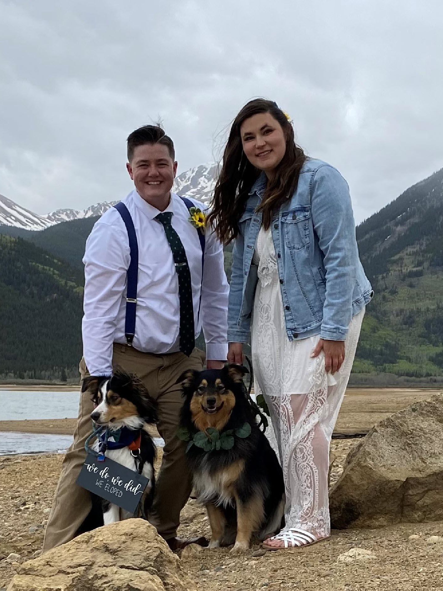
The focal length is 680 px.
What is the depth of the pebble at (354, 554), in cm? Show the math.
Opposite edges: (337, 559), (375, 555)
Physical span ≈ 21.9 cm
Span in pixels = √((375 − 337)² + (559 − 555)²) = 38 px
Depth = focal length × physical span ÷ span in pixels = 680 × 21.9 ÷ 38 = 391.9 cm
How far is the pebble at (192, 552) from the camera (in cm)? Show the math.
Opposite edges: (181, 551), (203, 551)
Physical span ≈ 15.0 cm
Span in pixels = 203 − 181 = 22 px
Depth = focal length × physical span ÷ span in pixels = 680 × 15.0 ÷ 22 = 463.6 cm
